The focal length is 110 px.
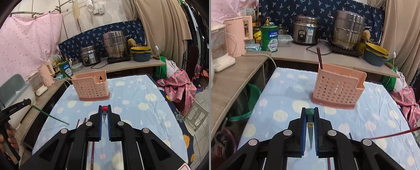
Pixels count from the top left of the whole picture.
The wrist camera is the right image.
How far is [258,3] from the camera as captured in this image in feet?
3.00

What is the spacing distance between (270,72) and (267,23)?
1.637ft

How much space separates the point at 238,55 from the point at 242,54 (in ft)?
0.09

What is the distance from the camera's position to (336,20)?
0.82 meters

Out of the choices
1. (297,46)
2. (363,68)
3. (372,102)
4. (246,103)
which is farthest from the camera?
(297,46)

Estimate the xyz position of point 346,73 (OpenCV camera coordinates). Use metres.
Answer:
(0.119, -0.043, 0.423)

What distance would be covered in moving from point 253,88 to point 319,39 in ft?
2.98

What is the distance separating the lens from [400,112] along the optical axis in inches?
18.23

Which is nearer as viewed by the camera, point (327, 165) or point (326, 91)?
point (327, 165)

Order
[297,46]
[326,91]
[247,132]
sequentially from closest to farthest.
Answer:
[247,132] < [326,91] < [297,46]

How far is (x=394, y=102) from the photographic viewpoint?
1.730 feet

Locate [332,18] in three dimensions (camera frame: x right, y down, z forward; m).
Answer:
(0.191, -0.712, 1.063)

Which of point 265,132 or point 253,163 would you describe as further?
point 265,132

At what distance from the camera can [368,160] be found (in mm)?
46

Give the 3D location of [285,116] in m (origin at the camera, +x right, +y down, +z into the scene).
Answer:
(-0.099, 0.105, 0.356)

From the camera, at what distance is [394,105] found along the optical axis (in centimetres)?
50.3

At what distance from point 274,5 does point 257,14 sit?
23.2cm

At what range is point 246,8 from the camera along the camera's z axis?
2.534ft

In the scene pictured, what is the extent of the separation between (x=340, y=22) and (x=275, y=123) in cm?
84.4

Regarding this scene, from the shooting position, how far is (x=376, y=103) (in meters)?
0.50

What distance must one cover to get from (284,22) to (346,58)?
0.80m

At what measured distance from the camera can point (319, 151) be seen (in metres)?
0.06

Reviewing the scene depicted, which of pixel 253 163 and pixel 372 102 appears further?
pixel 372 102
